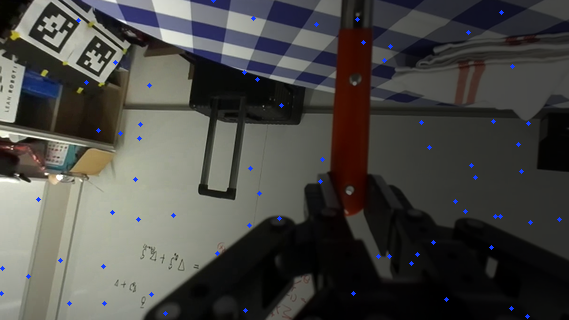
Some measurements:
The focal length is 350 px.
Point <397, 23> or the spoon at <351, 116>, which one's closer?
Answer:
The spoon at <351, 116>, I think.
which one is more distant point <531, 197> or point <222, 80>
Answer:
Point <222, 80> is the farther one.
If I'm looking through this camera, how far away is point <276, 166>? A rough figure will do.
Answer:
Around 1.49 m.
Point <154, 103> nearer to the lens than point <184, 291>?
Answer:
no
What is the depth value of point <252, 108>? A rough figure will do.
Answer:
1.26 m, roughly.
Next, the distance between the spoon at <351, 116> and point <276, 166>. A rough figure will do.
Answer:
Estimated: 1.33 m.
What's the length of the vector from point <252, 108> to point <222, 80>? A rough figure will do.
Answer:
approx 0.16 m
